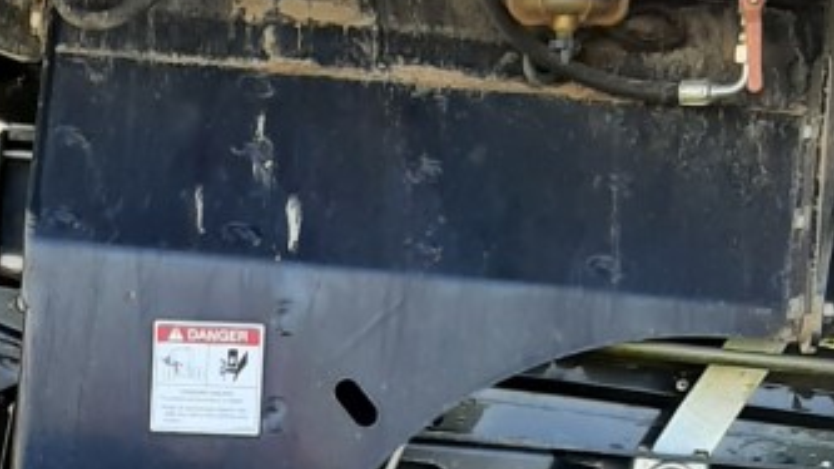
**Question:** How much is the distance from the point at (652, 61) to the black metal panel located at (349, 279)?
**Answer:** 0.27 meters.

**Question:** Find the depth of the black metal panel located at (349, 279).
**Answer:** 2.15 meters.

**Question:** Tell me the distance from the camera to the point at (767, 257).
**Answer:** 2.20 meters.

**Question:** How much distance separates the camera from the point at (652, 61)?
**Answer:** 2.21 meters.

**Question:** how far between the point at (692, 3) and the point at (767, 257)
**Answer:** 0.20 meters.

